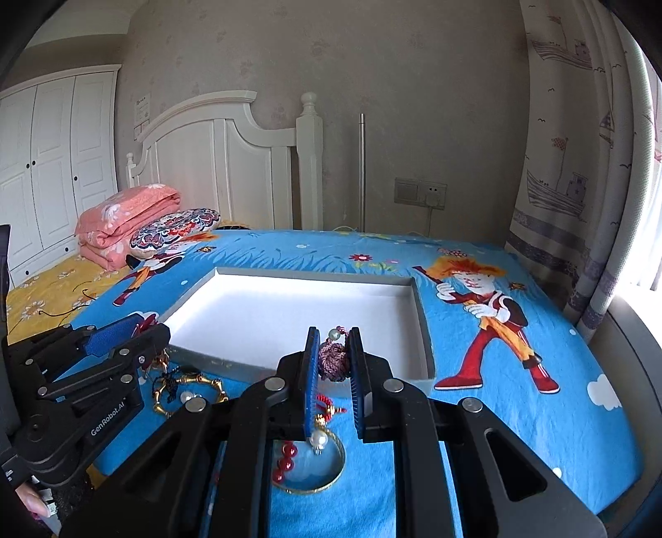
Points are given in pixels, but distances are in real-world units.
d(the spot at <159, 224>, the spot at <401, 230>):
915 millimetres.
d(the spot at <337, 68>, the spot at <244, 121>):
431 millimetres.
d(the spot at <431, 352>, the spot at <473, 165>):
743 millimetres.
